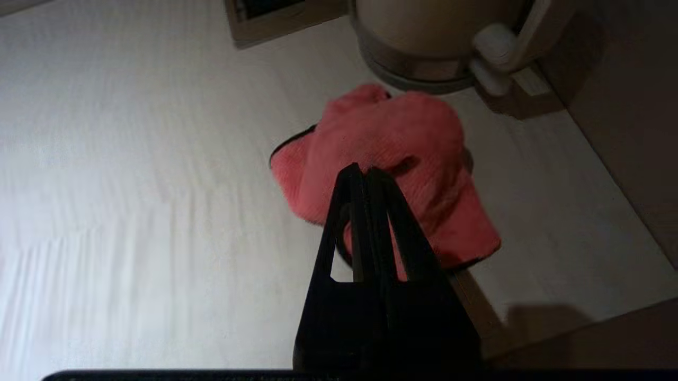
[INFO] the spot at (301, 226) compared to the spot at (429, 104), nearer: spot at (429, 104)
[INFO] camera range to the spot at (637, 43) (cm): 21.7
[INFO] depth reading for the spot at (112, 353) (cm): 28.1
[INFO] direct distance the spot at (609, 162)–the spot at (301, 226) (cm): 26.1
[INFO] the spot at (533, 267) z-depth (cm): 26.4
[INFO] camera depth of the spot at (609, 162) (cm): 27.5
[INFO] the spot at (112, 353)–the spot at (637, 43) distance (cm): 45.0
